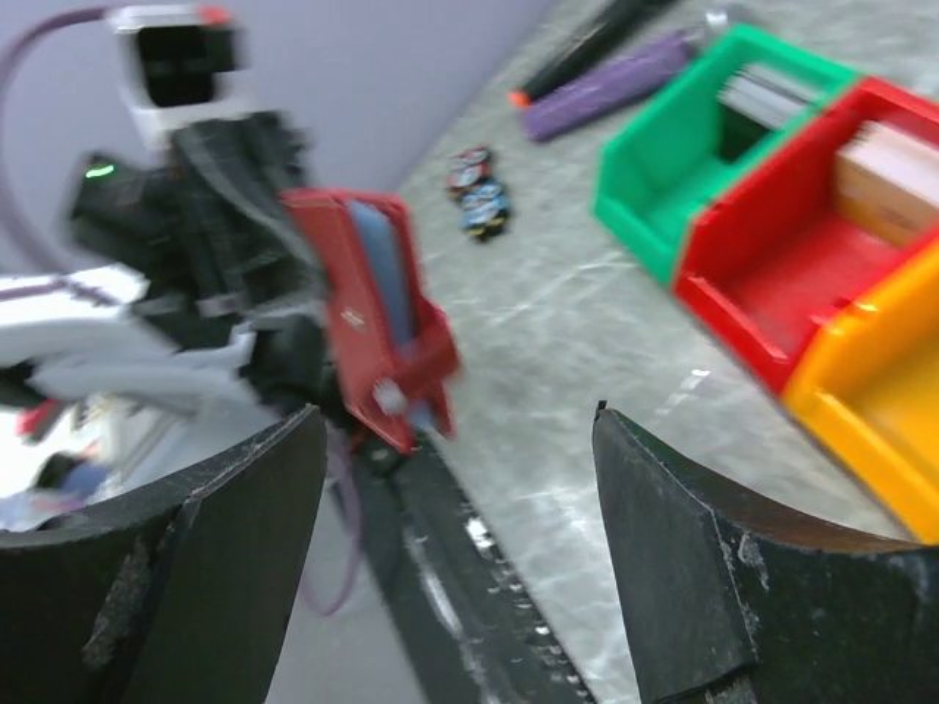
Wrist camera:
If this photo were flipped horizontally, which side would the green plastic bin at 663,172 be on, right or left?
left
Which side edge of the frame is the green plastic bin at 663,172 closest to: left or right?
right
In a 1x2 grid whose cells are indexed by increasing x, which cell contains the yellow bin at 861,389, column 0 or column 1?
column 1
